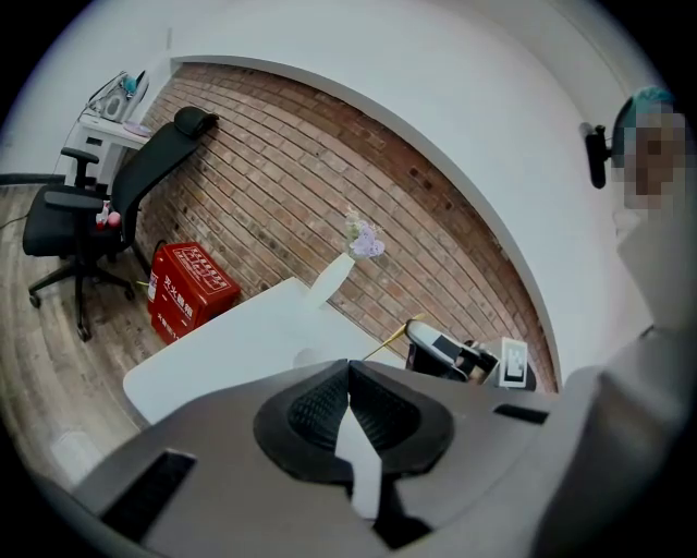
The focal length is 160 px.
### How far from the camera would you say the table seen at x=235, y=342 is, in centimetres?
25.3 cm

